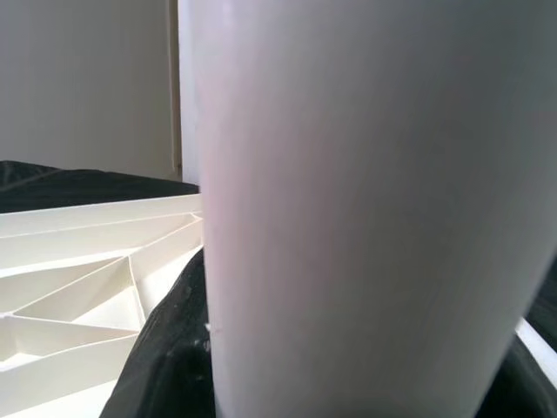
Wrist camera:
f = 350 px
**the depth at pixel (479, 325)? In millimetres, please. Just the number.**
62

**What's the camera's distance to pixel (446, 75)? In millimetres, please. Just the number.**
46

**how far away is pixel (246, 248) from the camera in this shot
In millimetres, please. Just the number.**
62

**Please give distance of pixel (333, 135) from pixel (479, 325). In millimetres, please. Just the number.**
43

